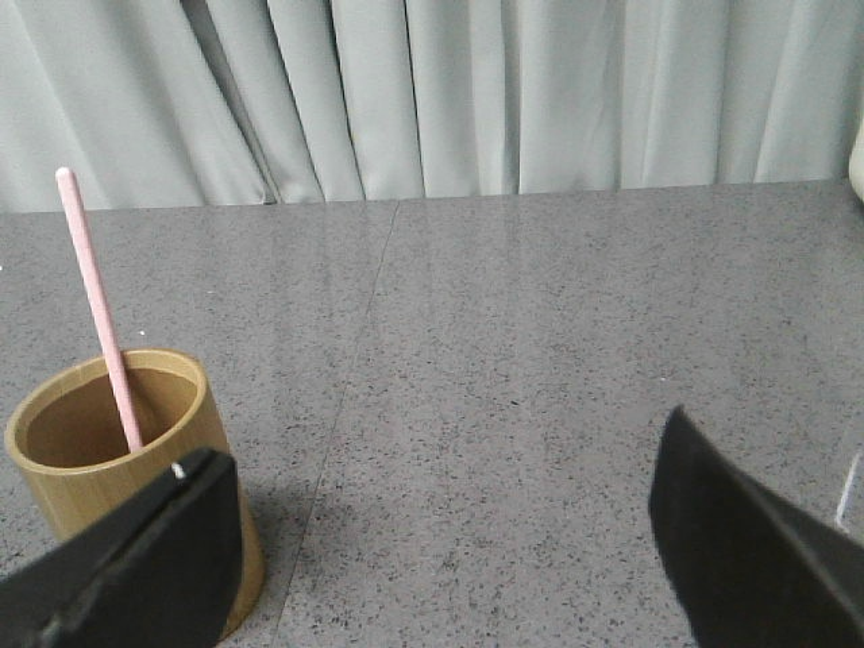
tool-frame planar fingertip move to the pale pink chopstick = 16.5 centimetres to the left, then 0.8 centimetres up
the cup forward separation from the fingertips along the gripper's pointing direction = 16.7 centimetres
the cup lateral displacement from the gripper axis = 17.0 centimetres to the left
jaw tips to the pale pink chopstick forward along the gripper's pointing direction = 20.2 centimetres
